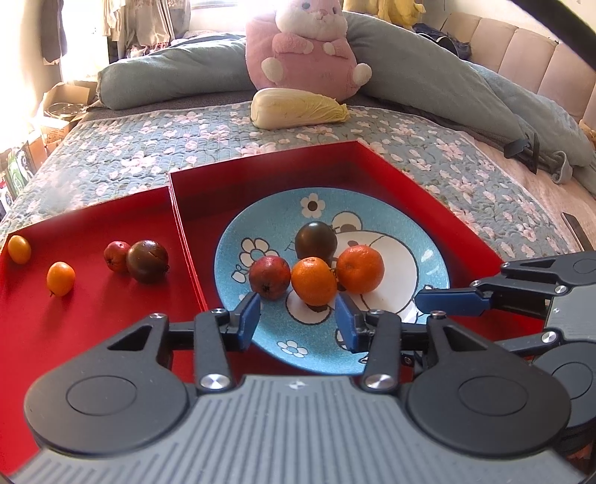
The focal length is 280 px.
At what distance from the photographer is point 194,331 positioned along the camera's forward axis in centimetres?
8.7

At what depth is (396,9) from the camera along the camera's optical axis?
1.24m

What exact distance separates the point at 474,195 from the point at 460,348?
0.41 meters

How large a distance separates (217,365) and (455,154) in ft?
1.94

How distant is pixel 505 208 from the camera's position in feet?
1.22

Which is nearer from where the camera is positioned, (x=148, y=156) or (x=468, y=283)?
(x=468, y=283)

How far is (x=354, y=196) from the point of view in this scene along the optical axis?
298mm

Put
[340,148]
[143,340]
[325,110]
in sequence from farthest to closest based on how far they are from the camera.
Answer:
[325,110] > [340,148] > [143,340]

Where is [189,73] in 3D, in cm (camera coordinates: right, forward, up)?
(-28.9, 61.0, 42.5)

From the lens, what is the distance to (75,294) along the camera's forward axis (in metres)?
0.20

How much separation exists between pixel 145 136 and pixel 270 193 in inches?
13.35

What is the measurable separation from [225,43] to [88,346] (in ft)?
2.67

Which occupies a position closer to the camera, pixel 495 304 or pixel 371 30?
pixel 495 304

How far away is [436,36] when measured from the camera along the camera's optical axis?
1.27 meters

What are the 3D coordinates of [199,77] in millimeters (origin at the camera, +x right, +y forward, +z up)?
(-266, 625, 418)

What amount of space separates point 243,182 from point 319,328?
172mm

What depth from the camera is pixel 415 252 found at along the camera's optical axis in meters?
0.26

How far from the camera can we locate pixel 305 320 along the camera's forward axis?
21.3 cm

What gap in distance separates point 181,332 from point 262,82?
2.111 feet

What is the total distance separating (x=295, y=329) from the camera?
20.6 centimetres

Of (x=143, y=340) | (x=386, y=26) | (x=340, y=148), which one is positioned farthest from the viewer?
(x=386, y=26)

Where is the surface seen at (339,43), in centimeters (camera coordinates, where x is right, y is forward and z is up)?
(10.1, 57.7, 47.9)
